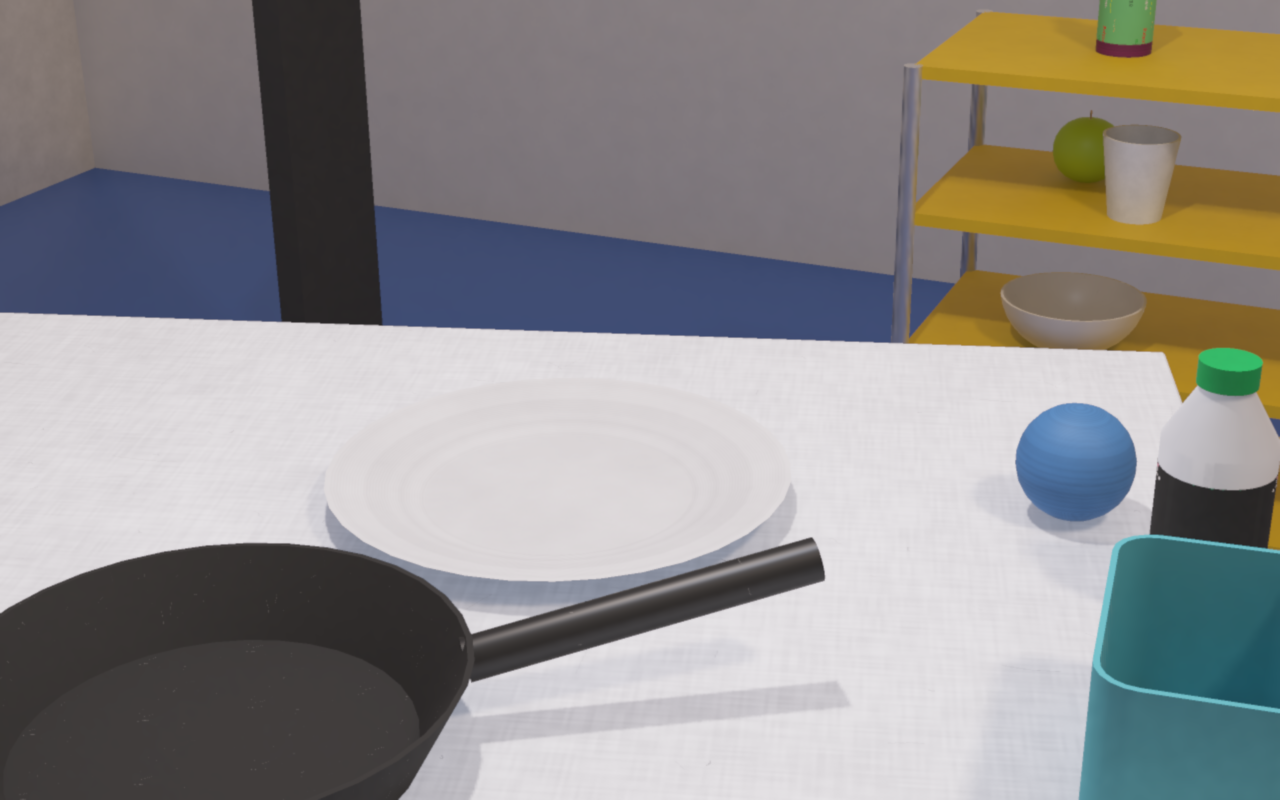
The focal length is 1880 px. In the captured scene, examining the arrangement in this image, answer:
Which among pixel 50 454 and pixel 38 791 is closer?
pixel 38 791

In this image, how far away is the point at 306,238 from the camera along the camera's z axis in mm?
2535

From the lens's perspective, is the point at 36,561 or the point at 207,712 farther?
the point at 36,561

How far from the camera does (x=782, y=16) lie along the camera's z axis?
3.965 meters

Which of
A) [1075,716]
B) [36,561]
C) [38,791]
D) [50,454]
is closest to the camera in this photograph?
[38,791]

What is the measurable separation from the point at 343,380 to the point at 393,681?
39.2 centimetres

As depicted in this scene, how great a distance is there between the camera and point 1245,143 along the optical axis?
3669 millimetres

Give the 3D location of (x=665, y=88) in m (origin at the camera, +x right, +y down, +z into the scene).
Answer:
(0.056, -0.688, 4.140)

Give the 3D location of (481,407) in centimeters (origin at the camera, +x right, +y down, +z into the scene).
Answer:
(-10.0, 0.5, 118.0)

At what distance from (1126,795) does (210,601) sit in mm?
455

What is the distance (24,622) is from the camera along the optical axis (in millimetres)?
893

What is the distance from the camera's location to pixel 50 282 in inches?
161.12

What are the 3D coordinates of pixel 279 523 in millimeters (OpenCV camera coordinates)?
(-205, 70, 1068)

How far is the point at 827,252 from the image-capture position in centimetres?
412.6

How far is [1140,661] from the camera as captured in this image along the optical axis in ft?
2.904

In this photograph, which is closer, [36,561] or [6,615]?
[6,615]

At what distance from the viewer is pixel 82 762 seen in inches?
33.27

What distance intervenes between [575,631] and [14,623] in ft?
0.880

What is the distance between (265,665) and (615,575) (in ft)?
0.597

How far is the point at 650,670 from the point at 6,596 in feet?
1.148

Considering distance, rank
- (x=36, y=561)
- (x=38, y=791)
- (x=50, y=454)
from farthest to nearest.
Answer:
1. (x=50, y=454)
2. (x=36, y=561)
3. (x=38, y=791)

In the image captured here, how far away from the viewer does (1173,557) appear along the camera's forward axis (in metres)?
0.860

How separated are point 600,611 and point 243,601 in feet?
0.649
